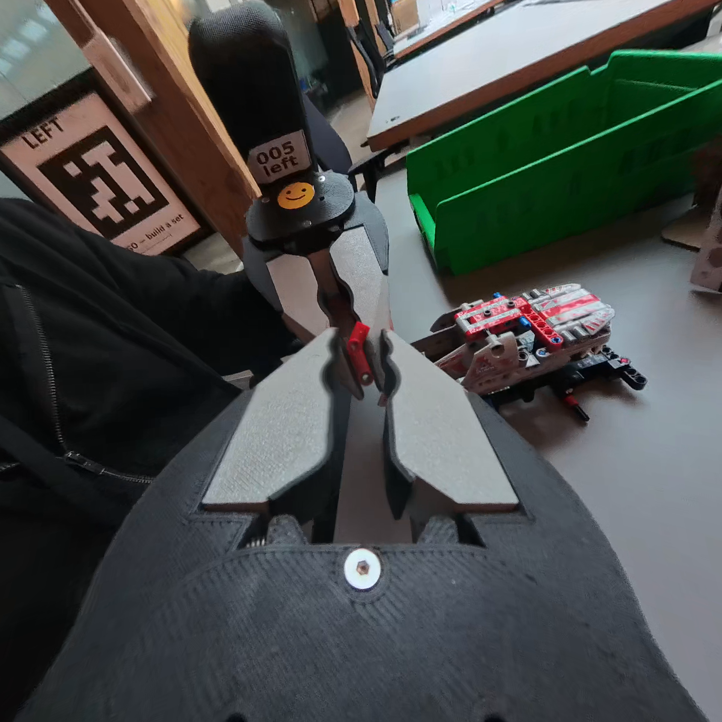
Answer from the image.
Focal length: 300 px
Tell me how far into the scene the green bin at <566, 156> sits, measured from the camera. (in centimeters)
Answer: 28.4 cm.
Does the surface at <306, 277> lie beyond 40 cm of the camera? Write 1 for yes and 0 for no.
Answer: 0
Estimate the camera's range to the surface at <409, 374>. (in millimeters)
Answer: 103 mm.
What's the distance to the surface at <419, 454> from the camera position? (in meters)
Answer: 0.075 m.
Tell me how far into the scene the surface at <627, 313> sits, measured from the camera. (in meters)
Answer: 0.266 m.
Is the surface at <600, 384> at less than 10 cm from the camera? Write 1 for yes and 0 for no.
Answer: 0
